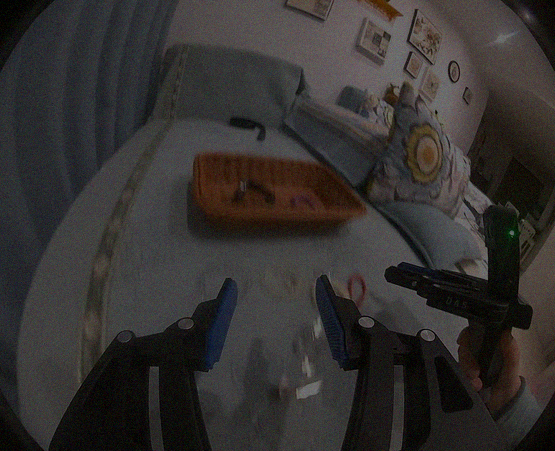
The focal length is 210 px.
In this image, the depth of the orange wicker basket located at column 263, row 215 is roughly 0.27 m.
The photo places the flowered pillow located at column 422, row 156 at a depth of 0.47 m.
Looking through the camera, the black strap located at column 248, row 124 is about 0.96 m away.
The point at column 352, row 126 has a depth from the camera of 0.71 m.
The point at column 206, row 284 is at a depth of 0.23 m.
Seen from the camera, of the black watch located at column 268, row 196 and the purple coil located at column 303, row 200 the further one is the purple coil.
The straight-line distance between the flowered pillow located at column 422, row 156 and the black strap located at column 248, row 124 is 0.81 m.
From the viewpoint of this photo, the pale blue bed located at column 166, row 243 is 0.26 m away.
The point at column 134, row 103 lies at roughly 0.60 m from the camera.
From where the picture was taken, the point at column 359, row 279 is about 0.30 m away.
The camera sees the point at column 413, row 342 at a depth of 0.06 m.
